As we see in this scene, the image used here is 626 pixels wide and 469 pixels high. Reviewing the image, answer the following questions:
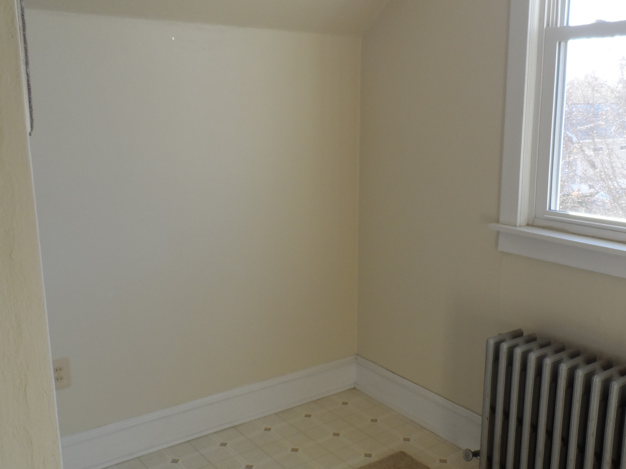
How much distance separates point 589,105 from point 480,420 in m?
1.29

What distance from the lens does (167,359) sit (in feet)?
8.74

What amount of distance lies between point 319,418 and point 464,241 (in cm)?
107

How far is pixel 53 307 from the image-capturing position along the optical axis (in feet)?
7.82

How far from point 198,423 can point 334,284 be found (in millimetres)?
880

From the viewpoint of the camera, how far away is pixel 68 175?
2335 mm

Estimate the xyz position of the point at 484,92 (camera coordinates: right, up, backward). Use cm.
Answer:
(64, 53, -234)

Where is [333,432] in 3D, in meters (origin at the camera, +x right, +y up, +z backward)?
(0.09, -0.87, -2.78)

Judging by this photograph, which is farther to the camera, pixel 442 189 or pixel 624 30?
pixel 442 189

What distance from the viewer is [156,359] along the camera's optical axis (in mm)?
2640

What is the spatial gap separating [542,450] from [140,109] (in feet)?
6.11

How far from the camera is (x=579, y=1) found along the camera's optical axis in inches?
80.8

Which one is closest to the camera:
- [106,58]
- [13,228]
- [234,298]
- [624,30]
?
[13,228]

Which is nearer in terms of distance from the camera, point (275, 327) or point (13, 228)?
point (13, 228)

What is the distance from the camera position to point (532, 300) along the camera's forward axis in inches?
89.4

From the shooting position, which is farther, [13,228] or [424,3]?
[424,3]

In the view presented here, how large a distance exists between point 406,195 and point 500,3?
2.88 ft

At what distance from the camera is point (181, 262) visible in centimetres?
263

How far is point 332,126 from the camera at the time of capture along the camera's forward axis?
9.58 feet

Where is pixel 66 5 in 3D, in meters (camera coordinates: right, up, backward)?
(-0.83, 0.77, -2.22)

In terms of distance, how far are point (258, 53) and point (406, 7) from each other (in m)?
0.64

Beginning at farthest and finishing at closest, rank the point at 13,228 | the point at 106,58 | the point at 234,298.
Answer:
1. the point at 234,298
2. the point at 106,58
3. the point at 13,228

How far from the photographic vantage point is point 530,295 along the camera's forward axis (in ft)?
7.47
